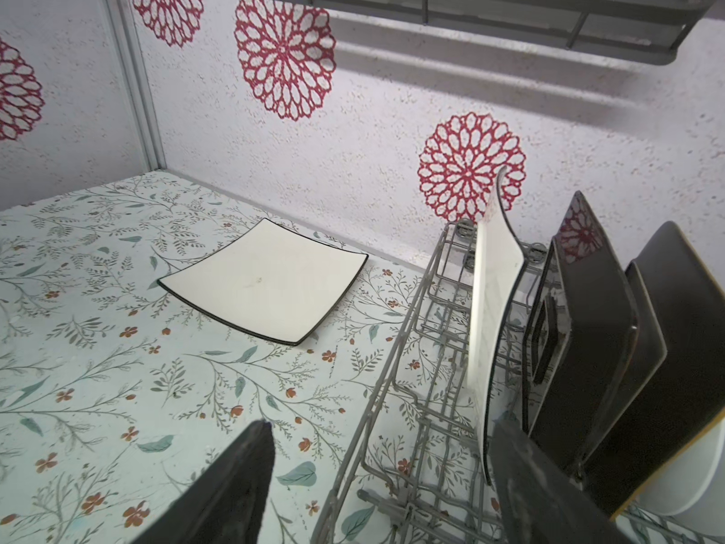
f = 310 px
Question: Move the end effector until it points at the grey dish rack near (433, 514) — how far in each direction, sideways and vertical?
Answer: Right 4.5 cm and down 20.5 cm.

Question: how far do I still have to push forward to be even with the grey dish rack near (433, 514)
Answer: Approx. 7.8 cm.

